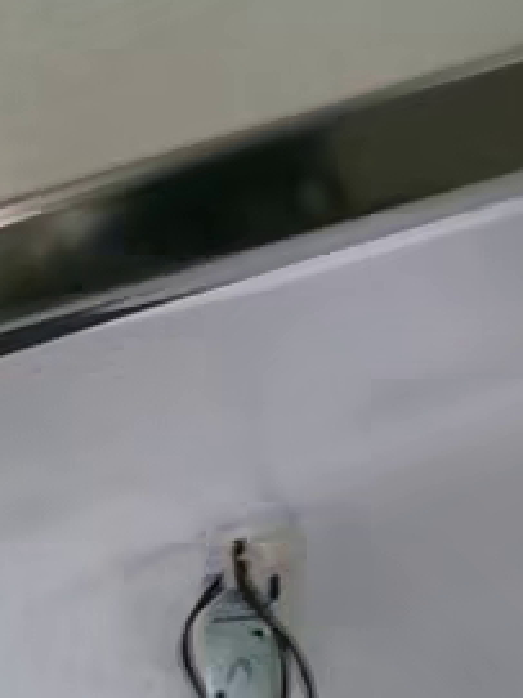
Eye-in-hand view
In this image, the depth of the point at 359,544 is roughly 15.2cm.
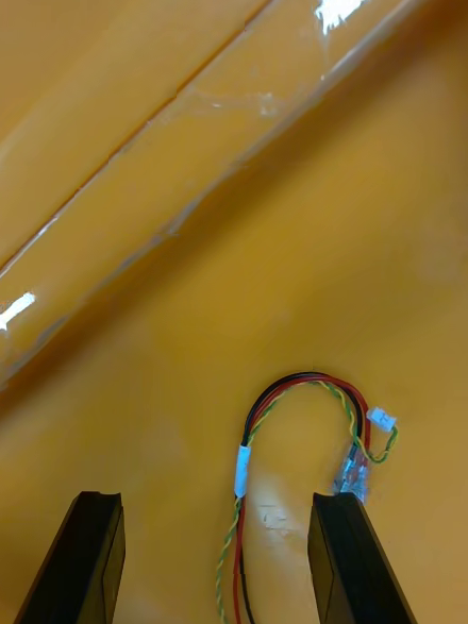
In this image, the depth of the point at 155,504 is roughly 17.6cm.
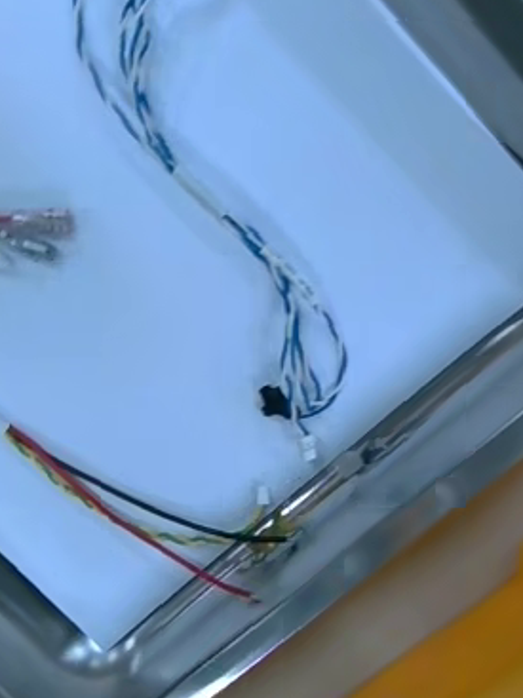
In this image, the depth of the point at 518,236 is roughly 21.6cm.
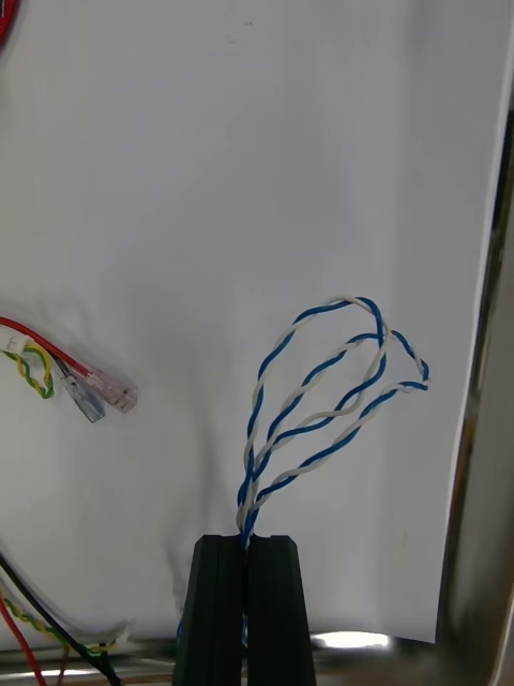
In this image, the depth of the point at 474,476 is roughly 14.1cm.
